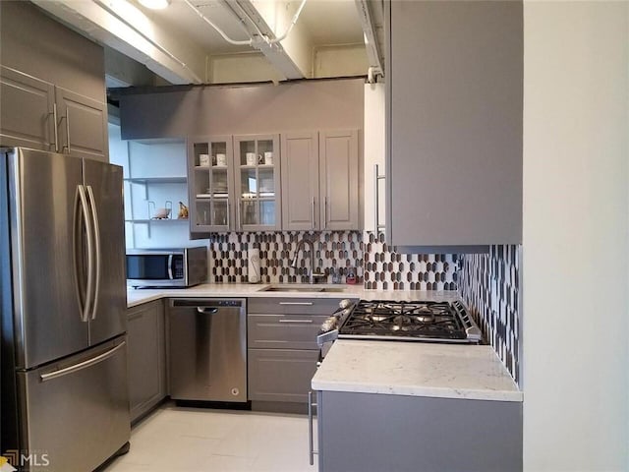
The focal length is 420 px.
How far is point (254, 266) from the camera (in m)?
3.643
